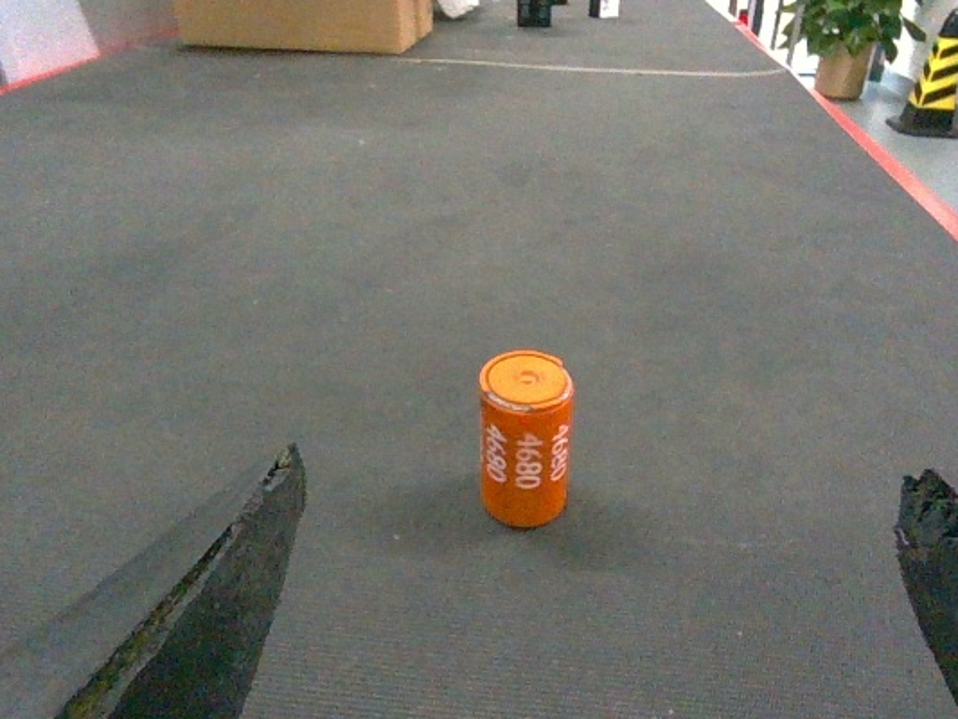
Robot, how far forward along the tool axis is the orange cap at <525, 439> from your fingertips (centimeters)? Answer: Looks like 18.2 centimeters.
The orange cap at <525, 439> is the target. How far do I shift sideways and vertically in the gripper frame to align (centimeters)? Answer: Move 0.3 centimeters to the left and 15.5 centimeters down.
